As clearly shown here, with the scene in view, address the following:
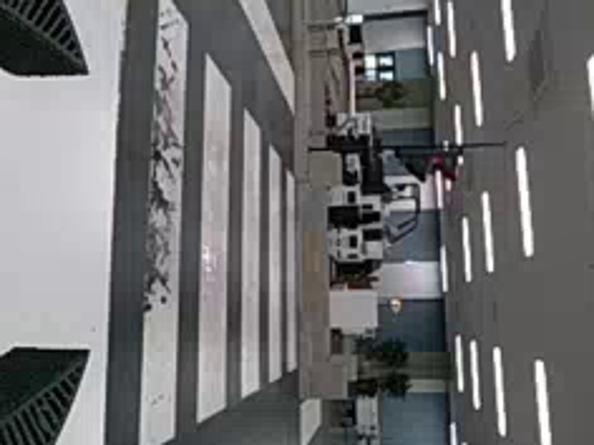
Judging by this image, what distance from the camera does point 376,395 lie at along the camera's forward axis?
1408.9cm

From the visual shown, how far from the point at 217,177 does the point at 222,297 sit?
0.804 meters

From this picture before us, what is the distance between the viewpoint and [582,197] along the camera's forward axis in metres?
4.622

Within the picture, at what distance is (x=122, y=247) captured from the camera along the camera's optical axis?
7.444ft

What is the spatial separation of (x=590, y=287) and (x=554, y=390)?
5.146 feet

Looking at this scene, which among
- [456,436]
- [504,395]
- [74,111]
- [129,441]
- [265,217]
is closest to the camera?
[74,111]

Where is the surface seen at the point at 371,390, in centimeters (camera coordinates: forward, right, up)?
(1416.6, 188.8, -431.5)

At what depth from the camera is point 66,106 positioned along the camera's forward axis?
57.2 cm

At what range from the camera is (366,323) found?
899.8cm

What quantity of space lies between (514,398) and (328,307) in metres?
2.723

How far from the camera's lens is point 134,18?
7.981 ft

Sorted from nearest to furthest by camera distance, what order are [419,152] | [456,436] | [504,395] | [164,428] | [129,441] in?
[129,441], [164,428], [419,152], [504,395], [456,436]

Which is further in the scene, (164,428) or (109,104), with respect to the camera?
(164,428)

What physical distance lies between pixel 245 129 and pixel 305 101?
9.311 ft

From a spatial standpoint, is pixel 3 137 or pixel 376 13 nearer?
pixel 3 137

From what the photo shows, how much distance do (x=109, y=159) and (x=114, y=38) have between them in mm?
159

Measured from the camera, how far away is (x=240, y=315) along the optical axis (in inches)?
159.56

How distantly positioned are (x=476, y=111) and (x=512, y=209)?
99.06 inches

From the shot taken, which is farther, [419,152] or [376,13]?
[376,13]

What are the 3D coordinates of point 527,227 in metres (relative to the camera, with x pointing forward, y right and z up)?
(6.291, 2.614, -0.053)

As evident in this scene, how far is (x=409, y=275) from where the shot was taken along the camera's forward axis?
14620 millimetres

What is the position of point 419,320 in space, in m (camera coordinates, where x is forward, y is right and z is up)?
(14.331, 3.147, -2.536)

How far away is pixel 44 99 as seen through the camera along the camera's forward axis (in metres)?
0.534
